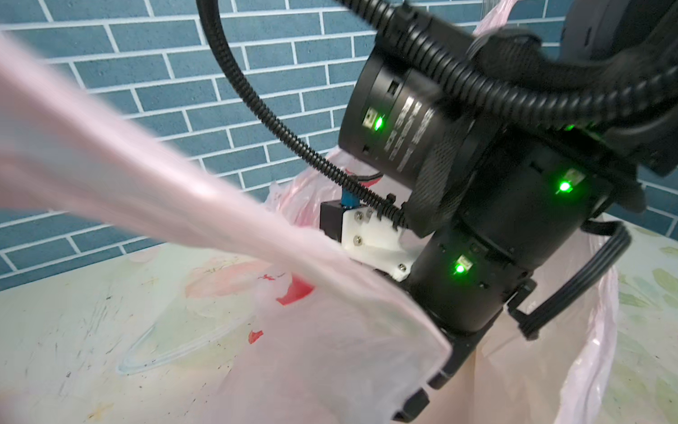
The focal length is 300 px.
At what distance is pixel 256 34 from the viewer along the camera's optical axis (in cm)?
59.6

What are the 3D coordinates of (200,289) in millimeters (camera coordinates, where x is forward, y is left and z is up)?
(487, 214, -115)

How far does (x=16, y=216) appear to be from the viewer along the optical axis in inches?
21.38

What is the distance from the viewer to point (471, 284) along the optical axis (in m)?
0.137

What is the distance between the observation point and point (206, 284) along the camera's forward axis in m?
0.492

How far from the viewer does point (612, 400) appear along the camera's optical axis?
0.265 meters

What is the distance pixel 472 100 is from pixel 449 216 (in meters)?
0.043

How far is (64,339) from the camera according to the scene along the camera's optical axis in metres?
0.430

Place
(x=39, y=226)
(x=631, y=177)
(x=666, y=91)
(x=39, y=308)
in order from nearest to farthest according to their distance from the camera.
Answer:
(x=666, y=91), (x=631, y=177), (x=39, y=308), (x=39, y=226)

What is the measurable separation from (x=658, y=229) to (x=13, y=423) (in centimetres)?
98.3

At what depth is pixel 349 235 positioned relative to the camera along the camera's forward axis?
201 mm

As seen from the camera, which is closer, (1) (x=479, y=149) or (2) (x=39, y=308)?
(1) (x=479, y=149)

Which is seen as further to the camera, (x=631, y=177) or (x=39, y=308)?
(x=39, y=308)

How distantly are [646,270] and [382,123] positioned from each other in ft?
1.781

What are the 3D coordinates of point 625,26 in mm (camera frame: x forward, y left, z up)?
(104, -102, 62)

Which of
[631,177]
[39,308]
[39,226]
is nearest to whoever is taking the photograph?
[631,177]

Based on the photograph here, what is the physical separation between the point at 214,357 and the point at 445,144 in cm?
37.7

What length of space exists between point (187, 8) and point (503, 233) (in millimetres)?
616

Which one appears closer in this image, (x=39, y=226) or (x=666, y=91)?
(x=666, y=91)

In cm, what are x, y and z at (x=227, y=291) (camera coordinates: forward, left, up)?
(46.8, 16.7, -11.4)

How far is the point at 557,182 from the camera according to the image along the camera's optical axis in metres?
0.111

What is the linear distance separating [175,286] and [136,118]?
0.941ft

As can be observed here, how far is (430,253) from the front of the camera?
0.506 feet
